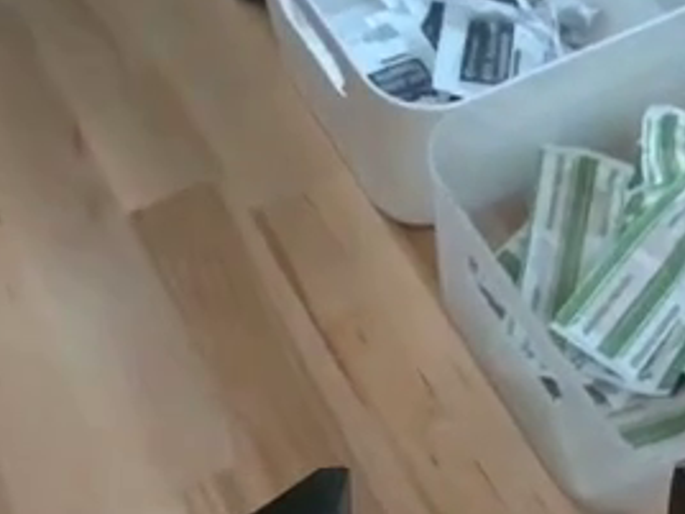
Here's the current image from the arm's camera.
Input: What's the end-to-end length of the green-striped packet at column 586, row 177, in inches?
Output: 2.3
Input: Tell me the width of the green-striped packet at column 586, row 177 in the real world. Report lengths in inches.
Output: 1.1
